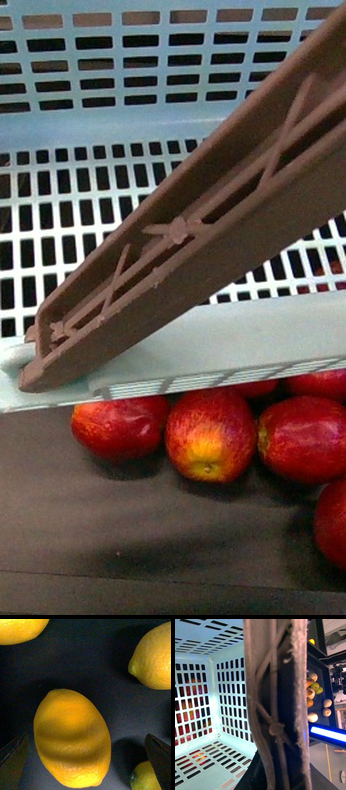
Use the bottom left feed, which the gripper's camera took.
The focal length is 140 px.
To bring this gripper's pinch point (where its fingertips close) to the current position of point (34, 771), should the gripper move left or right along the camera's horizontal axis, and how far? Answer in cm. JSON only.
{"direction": "left", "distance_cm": 5.5}

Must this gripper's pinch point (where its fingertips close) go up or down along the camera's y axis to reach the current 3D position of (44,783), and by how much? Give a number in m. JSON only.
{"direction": "down", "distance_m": 0.060}

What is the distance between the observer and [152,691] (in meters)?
0.158

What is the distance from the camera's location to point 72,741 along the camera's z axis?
0.098 m

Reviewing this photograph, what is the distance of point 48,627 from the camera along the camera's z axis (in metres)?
0.160

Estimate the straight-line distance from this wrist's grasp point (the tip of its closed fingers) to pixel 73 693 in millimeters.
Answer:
40

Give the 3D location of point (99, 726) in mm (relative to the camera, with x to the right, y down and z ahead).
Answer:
(11, 17, 113)

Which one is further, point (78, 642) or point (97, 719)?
point (78, 642)

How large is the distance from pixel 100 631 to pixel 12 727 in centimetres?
14.7

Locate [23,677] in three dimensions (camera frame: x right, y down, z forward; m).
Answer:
(-0.070, -0.031, 0.157)

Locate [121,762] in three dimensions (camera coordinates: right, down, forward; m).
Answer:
(0.038, 0.061, 0.152)

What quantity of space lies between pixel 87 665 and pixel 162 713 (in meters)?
0.096

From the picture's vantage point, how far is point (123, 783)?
0.488 ft

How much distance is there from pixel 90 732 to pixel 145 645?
3.34 inches

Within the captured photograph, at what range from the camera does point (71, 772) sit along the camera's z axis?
96mm

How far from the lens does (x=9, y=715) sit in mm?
155

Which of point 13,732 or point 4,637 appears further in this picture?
point 13,732

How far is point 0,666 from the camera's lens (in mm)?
156

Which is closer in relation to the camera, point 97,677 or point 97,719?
point 97,719

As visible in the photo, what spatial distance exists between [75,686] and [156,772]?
0.349ft

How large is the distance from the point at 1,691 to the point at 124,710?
5.51 inches

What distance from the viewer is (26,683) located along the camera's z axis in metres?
0.157

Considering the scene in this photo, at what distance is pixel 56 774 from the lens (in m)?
0.100

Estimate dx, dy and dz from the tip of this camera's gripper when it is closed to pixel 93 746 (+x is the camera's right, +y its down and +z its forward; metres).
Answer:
(0.006, 0.007, 0.001)
